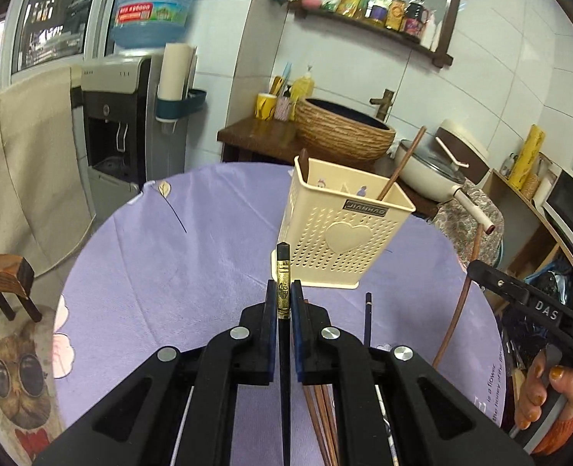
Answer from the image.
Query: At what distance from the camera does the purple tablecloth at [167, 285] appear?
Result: 264 mm.
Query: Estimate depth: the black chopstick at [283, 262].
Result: 134 mm.
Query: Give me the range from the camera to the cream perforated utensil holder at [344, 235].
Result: 262 mm.
